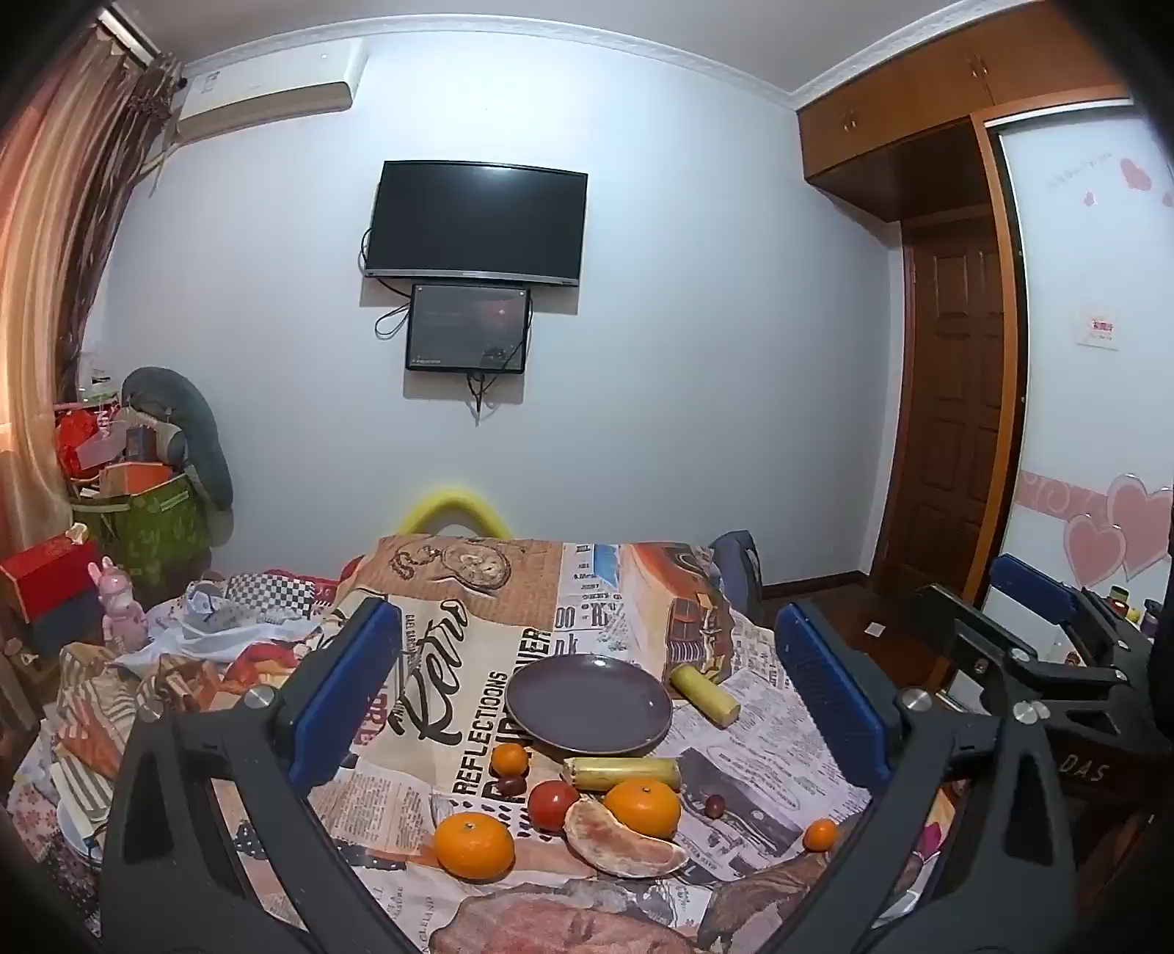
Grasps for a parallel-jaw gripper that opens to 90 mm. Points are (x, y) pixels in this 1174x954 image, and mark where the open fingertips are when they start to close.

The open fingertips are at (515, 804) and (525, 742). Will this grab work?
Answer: No

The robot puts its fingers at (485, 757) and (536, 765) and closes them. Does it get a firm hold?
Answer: Yes

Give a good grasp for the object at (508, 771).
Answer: [[475, 761], [543, 772]]

